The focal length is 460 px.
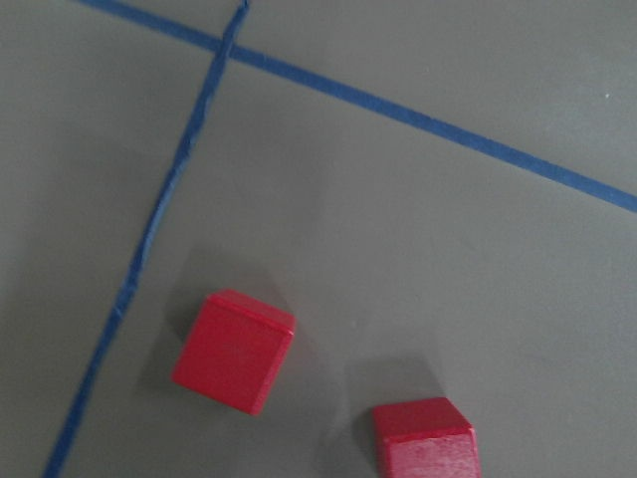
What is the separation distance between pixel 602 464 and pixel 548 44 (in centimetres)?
27.5

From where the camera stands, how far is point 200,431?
29.1 cm

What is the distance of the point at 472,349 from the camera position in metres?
0.30

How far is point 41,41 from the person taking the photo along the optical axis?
0.957 feet

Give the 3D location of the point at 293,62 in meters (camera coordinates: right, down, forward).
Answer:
(-0.017, -0.115, 0.296)

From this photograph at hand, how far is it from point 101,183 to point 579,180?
1.005 ft

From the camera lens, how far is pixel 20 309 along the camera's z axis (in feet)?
0.95

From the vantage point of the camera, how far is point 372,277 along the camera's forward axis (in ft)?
0.97

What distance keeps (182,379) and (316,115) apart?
176mm

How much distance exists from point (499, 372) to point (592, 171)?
14.4 centimetres

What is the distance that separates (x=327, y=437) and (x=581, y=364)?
0.17m

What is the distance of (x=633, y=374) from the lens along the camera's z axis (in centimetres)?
30.0

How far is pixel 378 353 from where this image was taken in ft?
0.97

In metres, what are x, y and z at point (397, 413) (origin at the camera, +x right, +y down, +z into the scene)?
(0.047, 0.103, 0.277)

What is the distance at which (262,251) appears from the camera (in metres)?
0.29

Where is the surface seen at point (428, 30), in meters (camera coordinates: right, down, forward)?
(0.071, -0.136, 0.298)

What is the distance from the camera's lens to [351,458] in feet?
0.96

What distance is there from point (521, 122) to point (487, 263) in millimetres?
93
